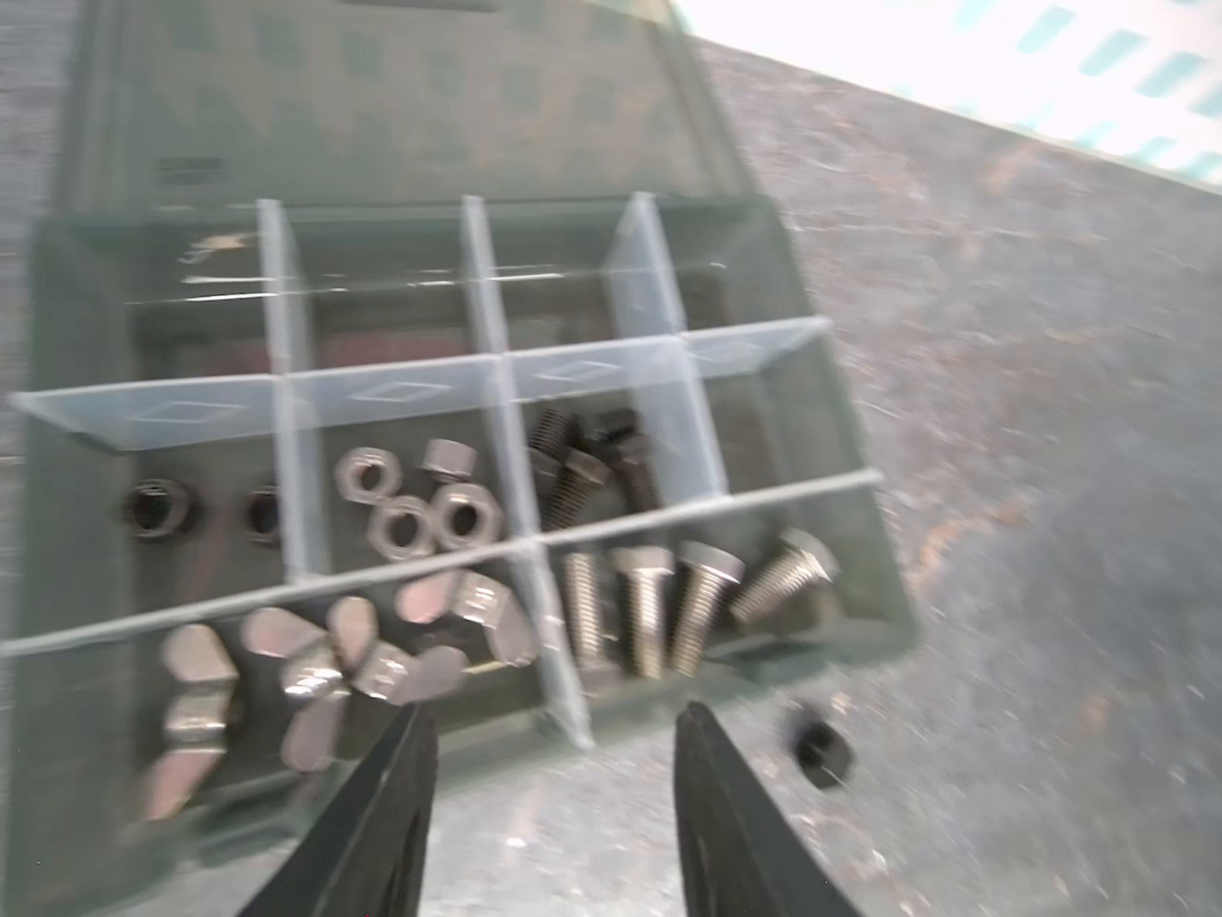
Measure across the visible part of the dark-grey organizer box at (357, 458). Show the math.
Actual size ≈ 29.9 cm
Edge pixels: (25, 458), (865, 458)
Apparent size = 865 - 25 = 840 px
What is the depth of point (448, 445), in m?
0.204
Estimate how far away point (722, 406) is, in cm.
26.3
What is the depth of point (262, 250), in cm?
20.4
